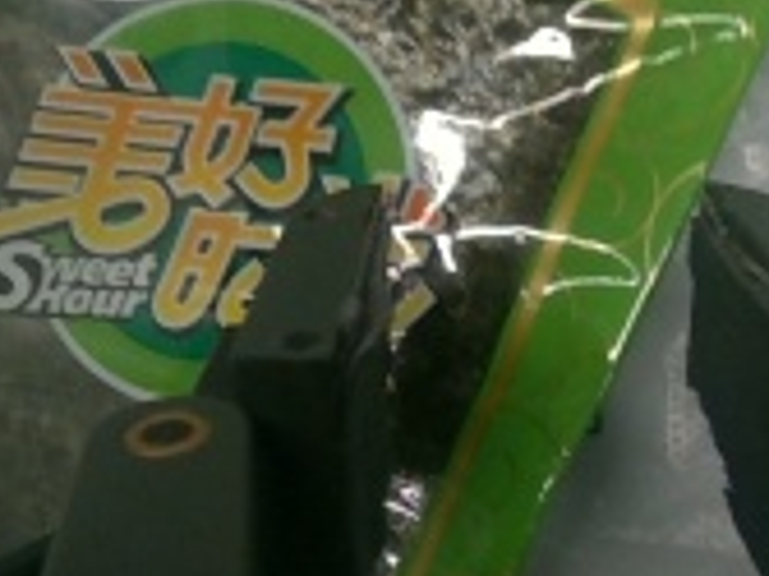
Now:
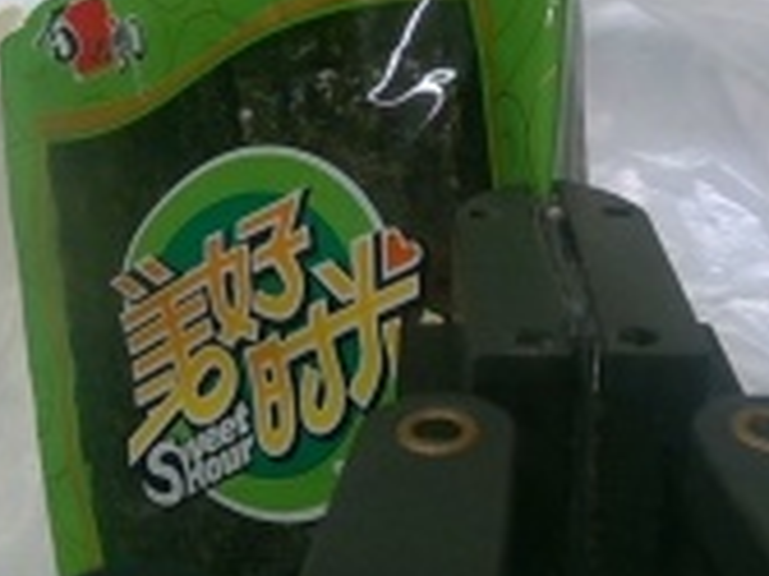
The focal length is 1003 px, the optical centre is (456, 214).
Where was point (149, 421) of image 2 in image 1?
moved
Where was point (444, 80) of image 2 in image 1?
moved
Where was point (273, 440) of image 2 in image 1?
moved
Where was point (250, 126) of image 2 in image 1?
moved
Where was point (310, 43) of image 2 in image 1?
moved
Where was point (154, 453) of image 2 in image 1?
moved
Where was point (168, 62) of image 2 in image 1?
moved
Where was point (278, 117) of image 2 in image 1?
moved
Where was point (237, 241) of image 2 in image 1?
moved
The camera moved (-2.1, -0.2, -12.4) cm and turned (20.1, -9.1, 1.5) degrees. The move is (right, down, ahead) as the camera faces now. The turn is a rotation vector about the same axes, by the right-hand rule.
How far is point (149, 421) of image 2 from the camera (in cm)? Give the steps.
Same point in image 1: it moved, so can't triangulate
Estimated depth ≈ 15.7 cm
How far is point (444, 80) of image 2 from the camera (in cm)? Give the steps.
Same point in image 1: it moved, so can't triangulate
Estimated depth ≈ 12.9 cm
